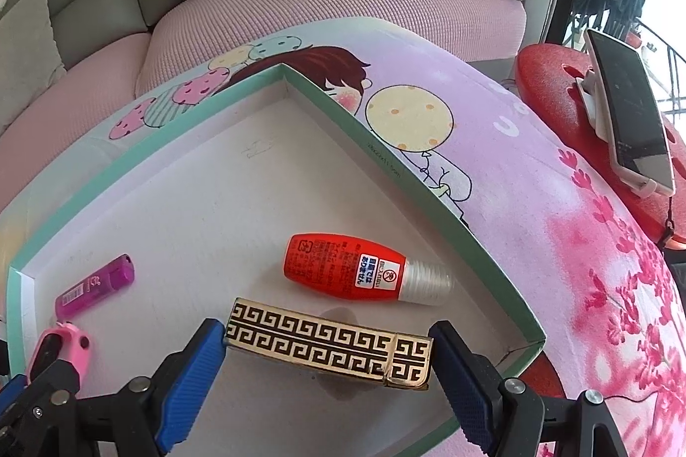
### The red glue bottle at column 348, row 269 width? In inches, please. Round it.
1

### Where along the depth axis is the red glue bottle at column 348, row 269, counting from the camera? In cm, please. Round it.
13

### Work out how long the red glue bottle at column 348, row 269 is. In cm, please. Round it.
7

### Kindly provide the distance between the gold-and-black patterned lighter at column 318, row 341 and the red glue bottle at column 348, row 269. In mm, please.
35

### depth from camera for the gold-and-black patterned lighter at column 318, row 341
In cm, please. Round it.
11

